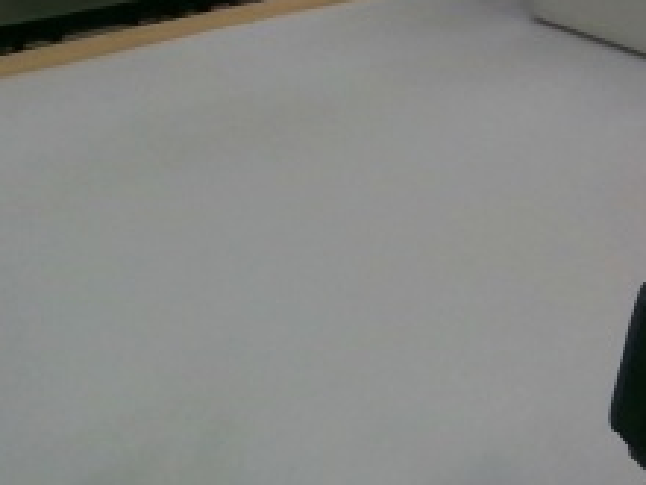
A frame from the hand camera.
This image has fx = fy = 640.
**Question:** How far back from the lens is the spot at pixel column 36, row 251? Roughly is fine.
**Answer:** 253 mm

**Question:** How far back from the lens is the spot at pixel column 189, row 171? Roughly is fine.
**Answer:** 309 mm

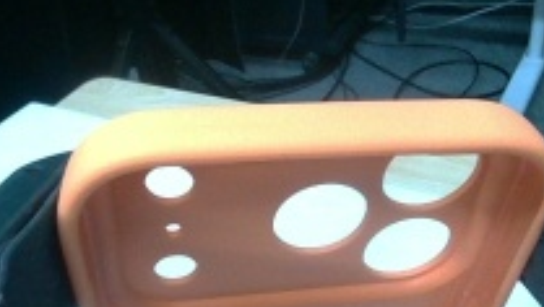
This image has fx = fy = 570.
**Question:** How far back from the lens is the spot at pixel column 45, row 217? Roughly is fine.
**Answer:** 75 mm

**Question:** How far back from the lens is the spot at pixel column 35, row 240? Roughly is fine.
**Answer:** 72 mm

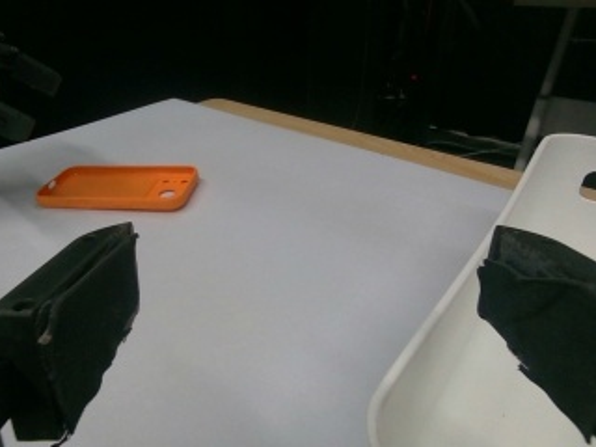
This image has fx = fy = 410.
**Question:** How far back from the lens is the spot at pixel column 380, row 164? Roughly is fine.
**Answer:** 466 mm

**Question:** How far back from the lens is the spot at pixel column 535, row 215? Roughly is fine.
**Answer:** 296 mm

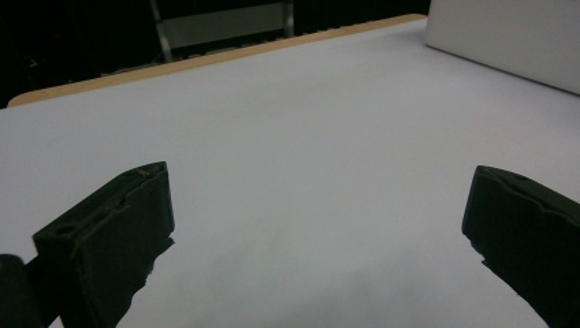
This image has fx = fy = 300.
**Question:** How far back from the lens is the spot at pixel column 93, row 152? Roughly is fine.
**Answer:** 268 mm

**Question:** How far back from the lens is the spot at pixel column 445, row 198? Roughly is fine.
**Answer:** 217 mm

